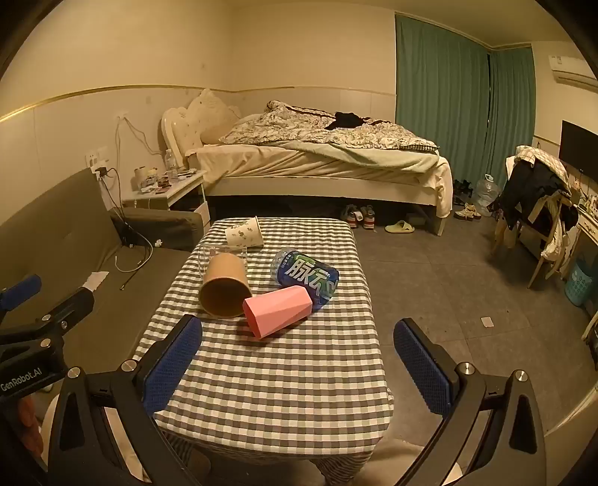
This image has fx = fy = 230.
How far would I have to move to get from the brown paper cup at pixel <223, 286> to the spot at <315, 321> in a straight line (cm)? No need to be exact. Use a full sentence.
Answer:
The distance of the brown paper cup at pixel <223, 286> from the spot at <315, 321> is about 18 cm.
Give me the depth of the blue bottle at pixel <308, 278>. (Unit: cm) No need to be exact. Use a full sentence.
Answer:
From the viewpoint of this photo, the blue bottle at pixel <308, 278> is 37 cm away.
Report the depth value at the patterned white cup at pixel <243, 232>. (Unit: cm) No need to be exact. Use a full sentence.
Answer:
The depth of the patterned white cup at pixel <243, 232> is 51 cm.
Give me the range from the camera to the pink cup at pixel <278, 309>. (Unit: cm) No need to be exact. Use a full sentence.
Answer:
The pink cup at pixel <278, 309> appears at a camera distance of 33 cm.
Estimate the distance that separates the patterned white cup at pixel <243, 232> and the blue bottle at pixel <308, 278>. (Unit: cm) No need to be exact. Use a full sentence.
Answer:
The vector from the patterned white cup at pixel <243, 232> to the blue bottle at pixel <308, 278> has a length of 21 cm.
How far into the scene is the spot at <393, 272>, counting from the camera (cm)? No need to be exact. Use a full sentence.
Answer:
The range from the camera to the spot at <393, 272> is 127 cm.
